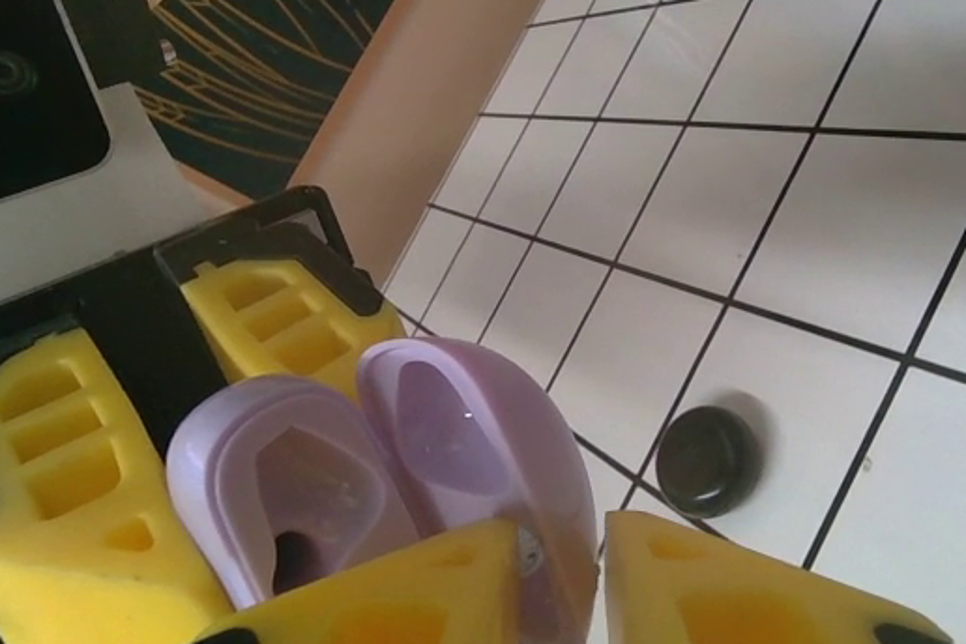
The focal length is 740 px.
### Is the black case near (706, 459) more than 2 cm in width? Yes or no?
Yes

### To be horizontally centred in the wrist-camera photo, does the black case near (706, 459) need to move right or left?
left

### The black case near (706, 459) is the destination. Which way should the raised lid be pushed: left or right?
right

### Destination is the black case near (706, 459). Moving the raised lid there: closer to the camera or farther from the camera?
farther

